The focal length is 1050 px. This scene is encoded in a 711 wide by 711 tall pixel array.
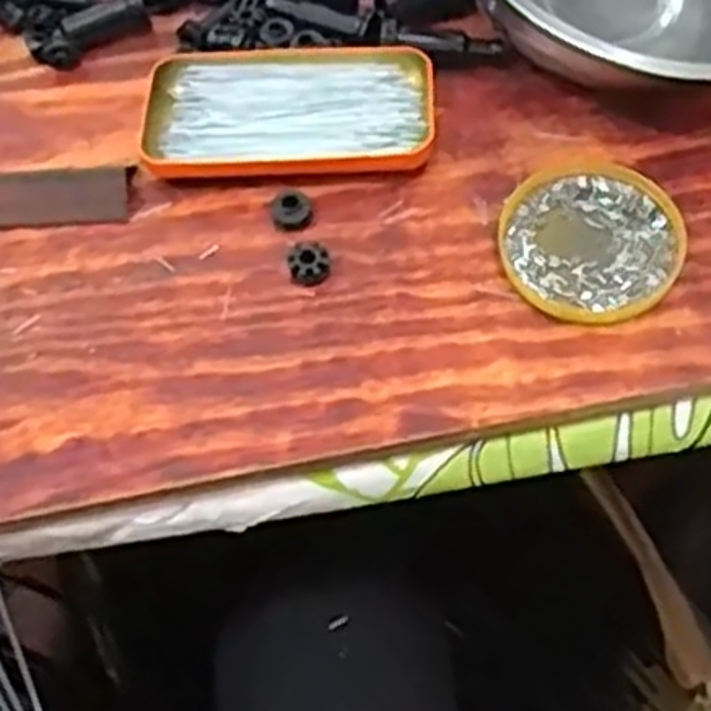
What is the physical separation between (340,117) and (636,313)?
0.18m

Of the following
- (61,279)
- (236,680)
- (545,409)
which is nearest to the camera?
(545,409)

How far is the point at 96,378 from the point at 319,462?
0.351 feet

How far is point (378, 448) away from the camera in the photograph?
45.3 centimetres

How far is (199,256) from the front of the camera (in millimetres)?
504

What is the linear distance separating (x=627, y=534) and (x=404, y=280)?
563 millimetres

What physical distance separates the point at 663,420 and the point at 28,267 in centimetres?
30.4

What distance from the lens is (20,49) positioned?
0.58 metres

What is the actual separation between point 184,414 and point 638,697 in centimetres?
77.6

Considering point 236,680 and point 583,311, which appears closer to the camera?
point 583,311

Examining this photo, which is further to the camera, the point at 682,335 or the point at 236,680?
the point at 236,680

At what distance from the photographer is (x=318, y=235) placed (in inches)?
19.62

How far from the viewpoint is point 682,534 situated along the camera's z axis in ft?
3.37

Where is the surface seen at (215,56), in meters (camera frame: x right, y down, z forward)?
(-0.074, -0.157, 0.549)

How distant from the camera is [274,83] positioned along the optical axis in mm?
534

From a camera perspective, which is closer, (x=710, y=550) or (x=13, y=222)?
(x=13, y=222)

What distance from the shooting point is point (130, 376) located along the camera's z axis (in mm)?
473

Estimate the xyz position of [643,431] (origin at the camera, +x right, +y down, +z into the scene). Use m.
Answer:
(0.129, 0.034, 0.471)

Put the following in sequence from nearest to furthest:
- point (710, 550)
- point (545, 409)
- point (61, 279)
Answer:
1. point (545, 409)
2. point (61, 279)
3. point (710, 550)

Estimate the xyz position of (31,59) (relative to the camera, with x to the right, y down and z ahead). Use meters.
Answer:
(-0.177, -0.162, 0.574)

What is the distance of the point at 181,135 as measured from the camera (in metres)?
0.54

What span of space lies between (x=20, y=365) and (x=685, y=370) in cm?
29.4

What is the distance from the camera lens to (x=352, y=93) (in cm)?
53.2
